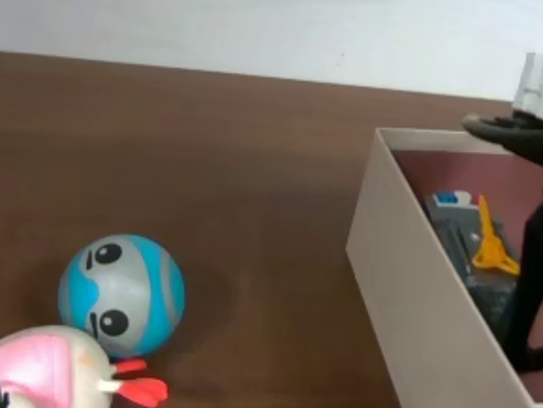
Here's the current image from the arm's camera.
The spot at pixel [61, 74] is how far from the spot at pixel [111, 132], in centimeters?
12 centimeters
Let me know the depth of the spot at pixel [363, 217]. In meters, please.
0.38 meters
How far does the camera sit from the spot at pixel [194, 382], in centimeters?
31 centimeters
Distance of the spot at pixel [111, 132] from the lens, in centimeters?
49 centimeters
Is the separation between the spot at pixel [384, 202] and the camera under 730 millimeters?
yes
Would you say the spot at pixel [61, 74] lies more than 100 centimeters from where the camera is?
no
